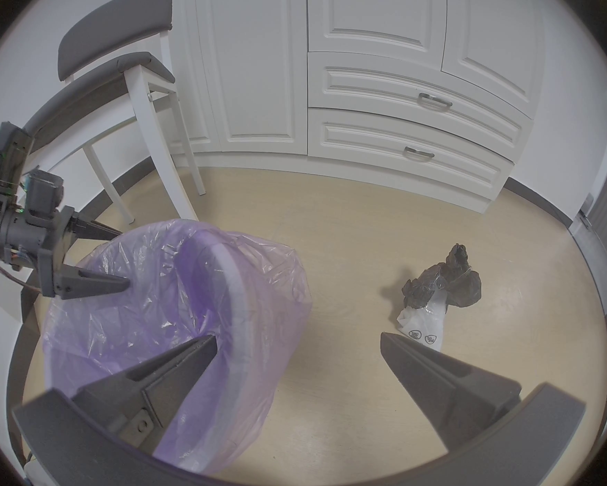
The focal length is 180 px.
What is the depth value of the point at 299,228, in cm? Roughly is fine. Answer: 50 cm
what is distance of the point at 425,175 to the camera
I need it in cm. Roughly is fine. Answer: 57 cm
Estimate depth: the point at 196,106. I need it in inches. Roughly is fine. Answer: 22 in
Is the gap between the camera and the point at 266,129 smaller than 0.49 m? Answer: No
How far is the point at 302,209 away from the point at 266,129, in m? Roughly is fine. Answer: 0.36 m
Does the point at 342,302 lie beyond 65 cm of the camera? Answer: No
